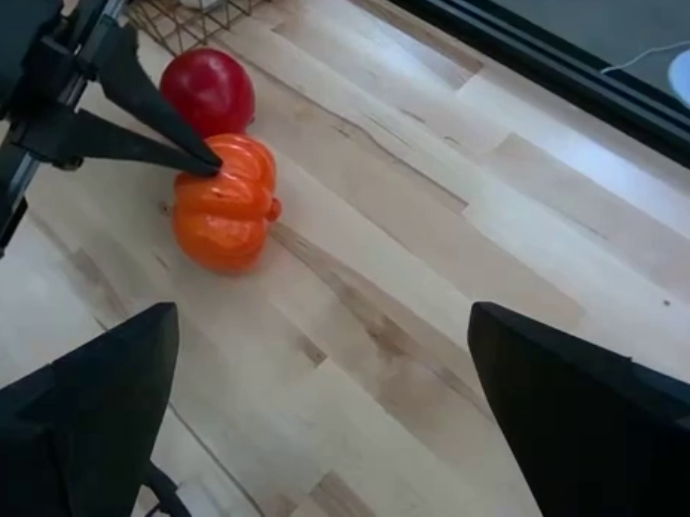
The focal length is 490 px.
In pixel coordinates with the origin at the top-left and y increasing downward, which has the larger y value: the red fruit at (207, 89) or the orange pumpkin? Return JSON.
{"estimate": "the orange pumpkin"}
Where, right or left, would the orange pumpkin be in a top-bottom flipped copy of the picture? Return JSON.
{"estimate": "left"}
